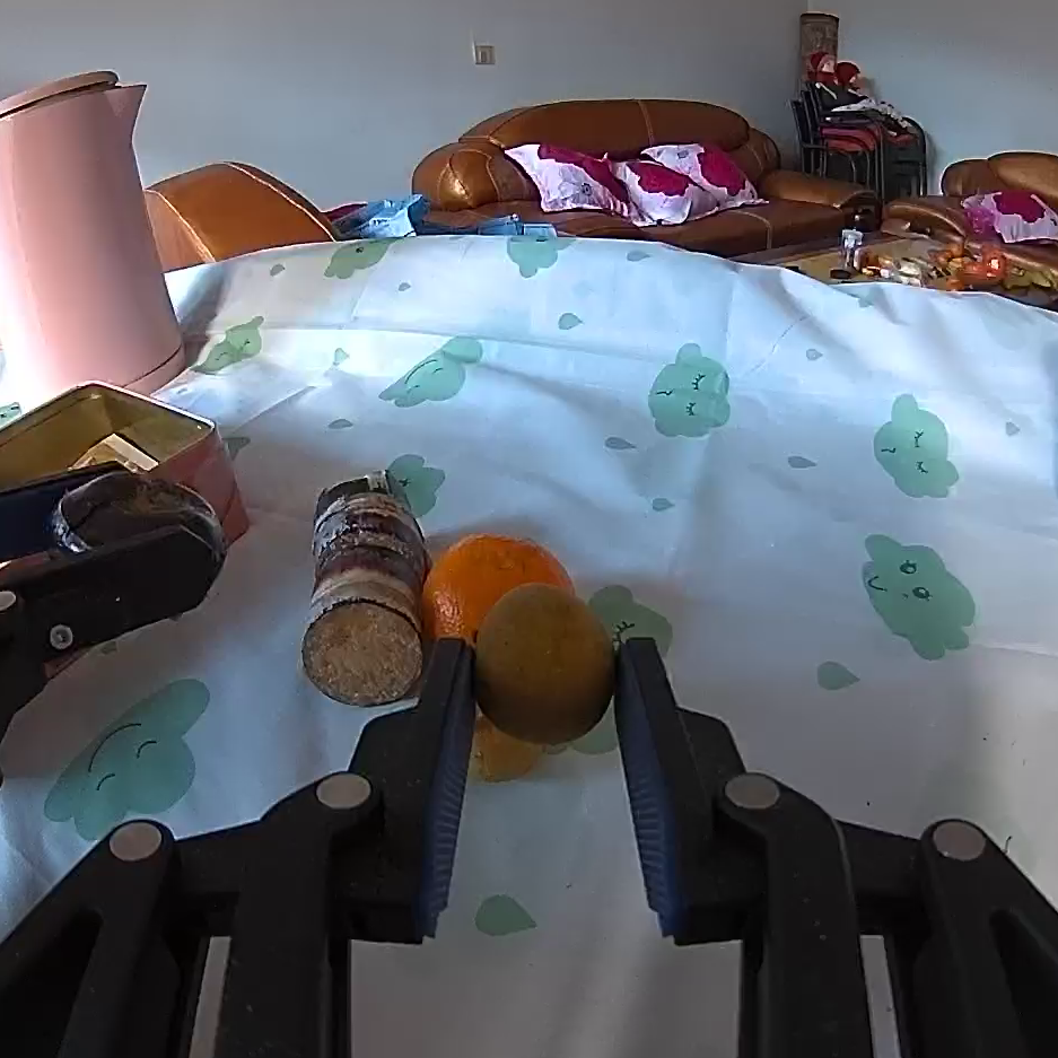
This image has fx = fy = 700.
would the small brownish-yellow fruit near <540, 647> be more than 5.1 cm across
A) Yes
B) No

B

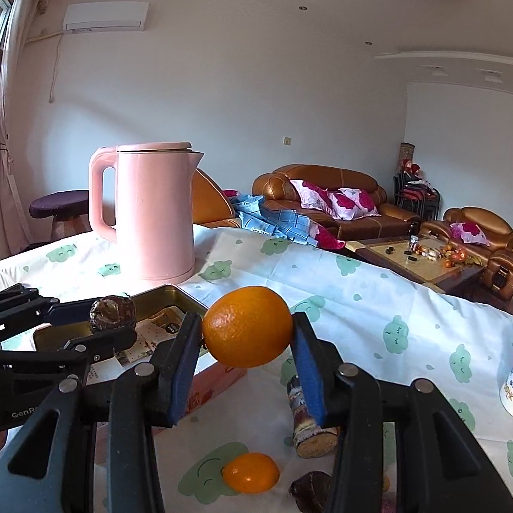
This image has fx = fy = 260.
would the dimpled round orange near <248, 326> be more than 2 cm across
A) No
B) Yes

B

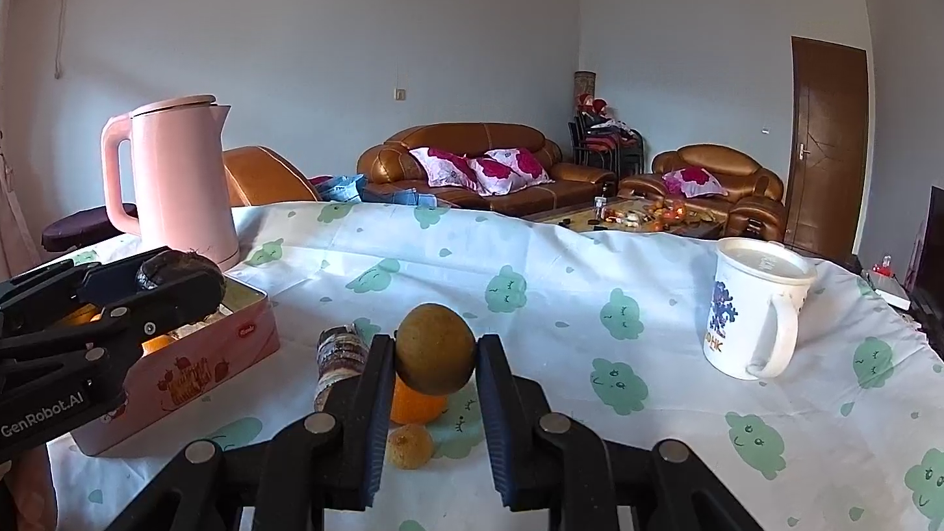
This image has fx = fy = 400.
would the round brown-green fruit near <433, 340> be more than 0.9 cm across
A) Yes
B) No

A

